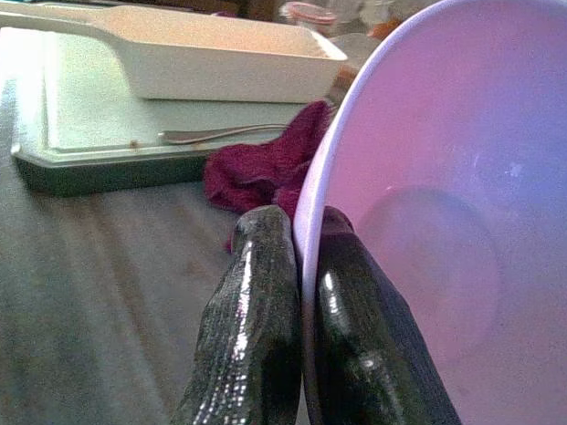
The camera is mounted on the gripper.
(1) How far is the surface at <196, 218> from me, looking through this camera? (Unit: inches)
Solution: about 9.6 inches
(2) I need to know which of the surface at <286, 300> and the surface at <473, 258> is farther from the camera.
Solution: the surface at <473, 258>
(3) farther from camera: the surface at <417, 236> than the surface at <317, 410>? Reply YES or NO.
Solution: YES
